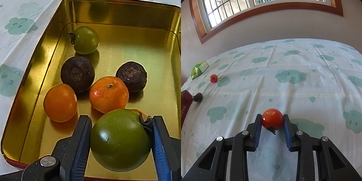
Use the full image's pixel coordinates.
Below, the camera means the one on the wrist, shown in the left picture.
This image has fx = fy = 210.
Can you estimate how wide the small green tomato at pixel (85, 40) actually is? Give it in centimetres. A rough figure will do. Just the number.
4
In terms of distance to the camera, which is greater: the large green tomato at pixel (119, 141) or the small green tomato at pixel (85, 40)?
small green tomato
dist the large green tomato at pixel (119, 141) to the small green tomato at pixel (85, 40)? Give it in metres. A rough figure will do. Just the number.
0.18
